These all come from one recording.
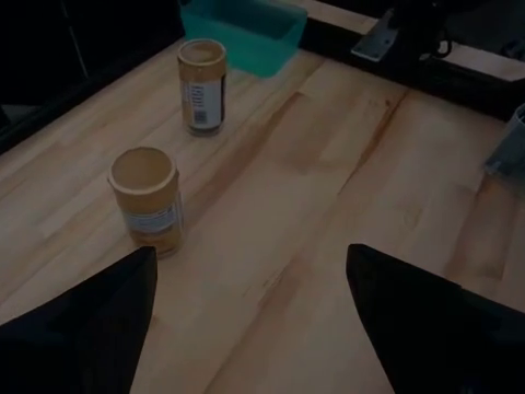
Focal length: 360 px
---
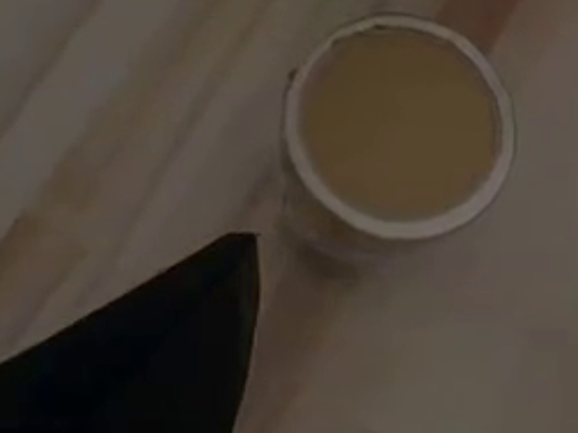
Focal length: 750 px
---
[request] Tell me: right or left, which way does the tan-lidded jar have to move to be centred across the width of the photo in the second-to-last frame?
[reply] Right
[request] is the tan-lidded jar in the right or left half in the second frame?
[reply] Right
